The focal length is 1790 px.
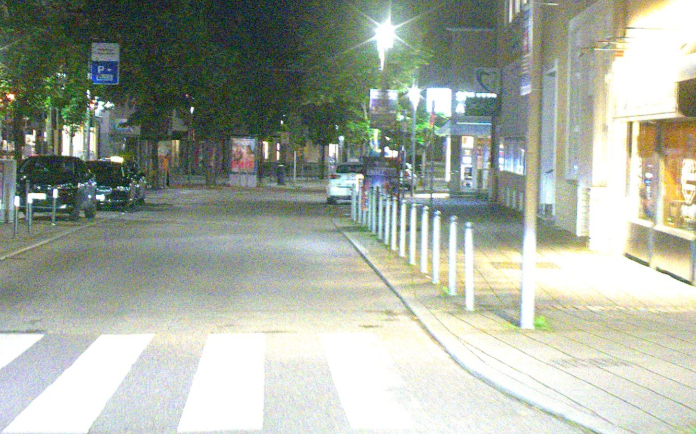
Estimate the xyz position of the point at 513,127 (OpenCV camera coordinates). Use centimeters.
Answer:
(600, -325, 6501)

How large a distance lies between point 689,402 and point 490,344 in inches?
160

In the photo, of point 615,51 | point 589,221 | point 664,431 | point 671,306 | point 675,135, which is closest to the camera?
point 664,431

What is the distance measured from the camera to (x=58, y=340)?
1613 centimetres

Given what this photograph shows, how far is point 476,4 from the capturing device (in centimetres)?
7242

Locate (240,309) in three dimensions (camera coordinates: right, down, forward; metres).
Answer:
(-1.16, 1.00, 19.32)

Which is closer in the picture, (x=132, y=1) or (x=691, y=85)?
(x=691, y=85)

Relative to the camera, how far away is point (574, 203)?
39.3 meters

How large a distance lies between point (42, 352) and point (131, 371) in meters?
1.66

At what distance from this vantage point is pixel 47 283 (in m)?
23.0

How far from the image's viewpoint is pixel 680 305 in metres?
19.9

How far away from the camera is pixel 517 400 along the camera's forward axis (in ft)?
39.1

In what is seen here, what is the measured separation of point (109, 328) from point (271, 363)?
3.45 m

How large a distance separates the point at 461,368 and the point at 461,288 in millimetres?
8151

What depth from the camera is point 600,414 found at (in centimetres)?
1084

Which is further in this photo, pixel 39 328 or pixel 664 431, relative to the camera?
pixel 39 328

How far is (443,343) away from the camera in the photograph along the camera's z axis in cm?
1589

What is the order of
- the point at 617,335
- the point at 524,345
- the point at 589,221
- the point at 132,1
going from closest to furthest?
the point at 524,345 → the point at 617,335 → the point at 589,221 → the point at 132,1

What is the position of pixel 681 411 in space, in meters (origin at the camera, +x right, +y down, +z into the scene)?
(2.03, 1.18, 10.97)

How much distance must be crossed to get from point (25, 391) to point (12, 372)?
0.99 meters

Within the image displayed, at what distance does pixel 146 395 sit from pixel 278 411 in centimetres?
135

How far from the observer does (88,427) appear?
35.2 ft

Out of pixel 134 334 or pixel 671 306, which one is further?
pixel 671 306
